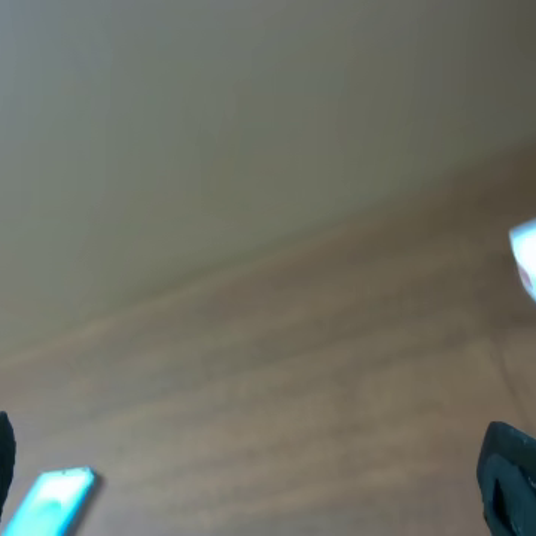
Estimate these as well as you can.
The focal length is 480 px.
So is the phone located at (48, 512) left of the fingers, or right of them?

left

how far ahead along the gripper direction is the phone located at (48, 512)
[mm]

195 millimetres

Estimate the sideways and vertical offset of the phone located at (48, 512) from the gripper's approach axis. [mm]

left 160 millimetres, down 268 millimetres

